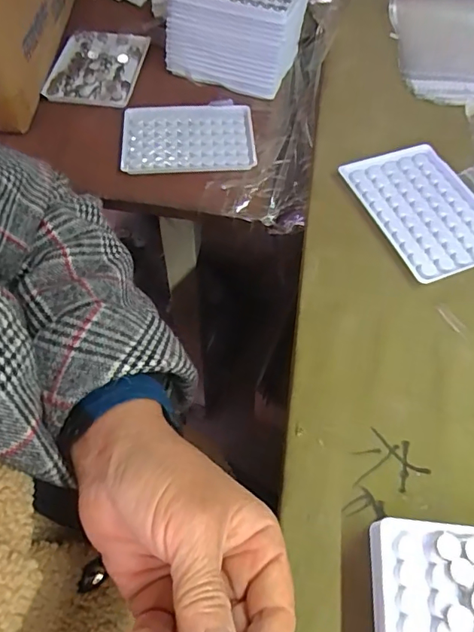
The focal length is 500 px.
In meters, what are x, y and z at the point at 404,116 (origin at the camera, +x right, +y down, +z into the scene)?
(0.156, -0.185, 0.452)

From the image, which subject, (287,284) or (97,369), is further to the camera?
(287,284)

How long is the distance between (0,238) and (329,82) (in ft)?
1.170

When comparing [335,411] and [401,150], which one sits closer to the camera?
[335,411]

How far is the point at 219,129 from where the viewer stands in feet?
1.677

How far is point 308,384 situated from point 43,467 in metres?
0.161

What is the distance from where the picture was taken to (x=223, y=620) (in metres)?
0.193

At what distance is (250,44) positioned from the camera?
506 millimetres

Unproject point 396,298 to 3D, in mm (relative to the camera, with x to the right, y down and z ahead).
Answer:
(116, -13, 353)

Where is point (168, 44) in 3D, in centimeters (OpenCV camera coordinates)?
(-7.3, -29.5, 53.8)

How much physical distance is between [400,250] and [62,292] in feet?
0.796

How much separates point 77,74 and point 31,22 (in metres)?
0.066

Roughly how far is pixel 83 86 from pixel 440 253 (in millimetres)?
417

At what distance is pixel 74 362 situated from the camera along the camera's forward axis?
0.267 m

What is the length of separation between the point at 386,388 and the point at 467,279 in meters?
0.114

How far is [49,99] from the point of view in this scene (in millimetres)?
534

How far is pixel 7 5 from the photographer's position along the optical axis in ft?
1.470

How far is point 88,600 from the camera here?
30.9 cm

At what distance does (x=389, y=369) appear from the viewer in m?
0.325

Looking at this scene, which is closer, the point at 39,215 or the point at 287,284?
the point at 39,215

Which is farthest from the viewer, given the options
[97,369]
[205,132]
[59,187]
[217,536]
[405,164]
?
[205,132]

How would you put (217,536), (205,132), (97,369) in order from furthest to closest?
(205,132)
(97,369)
(217,536)

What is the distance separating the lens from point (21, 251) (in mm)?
316
